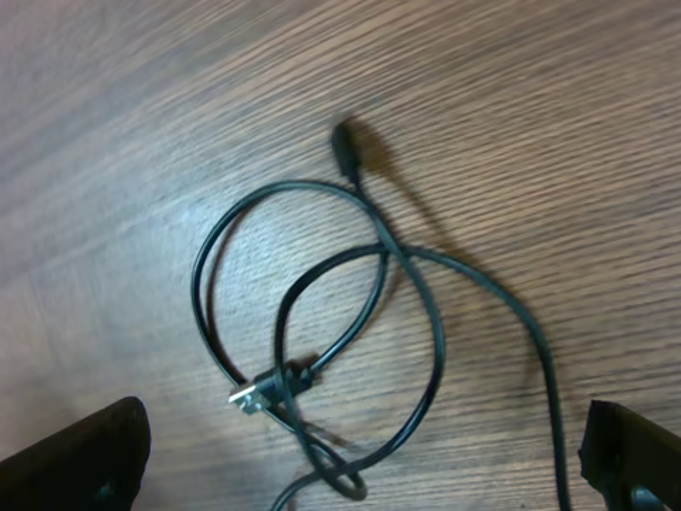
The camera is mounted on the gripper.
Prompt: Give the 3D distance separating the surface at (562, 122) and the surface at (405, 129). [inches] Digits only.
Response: 2.0

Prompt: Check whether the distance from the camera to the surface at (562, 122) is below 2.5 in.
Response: no

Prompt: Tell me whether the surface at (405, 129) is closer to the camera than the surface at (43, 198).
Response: yes

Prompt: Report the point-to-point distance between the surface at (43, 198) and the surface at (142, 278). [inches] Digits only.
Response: 2.6

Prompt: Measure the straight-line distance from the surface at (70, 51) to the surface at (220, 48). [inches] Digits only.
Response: 3.1

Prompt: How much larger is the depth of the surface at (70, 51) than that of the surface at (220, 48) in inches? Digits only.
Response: 1.1

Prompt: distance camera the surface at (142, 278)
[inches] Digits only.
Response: 8.0

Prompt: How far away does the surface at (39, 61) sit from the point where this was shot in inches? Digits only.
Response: 8.5

